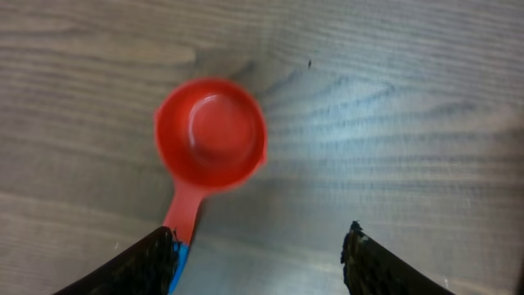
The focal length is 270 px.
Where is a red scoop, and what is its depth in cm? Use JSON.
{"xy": [210, 124], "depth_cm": 17.2}
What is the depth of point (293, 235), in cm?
18.2
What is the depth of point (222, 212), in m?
0.18
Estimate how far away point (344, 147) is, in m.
0.18
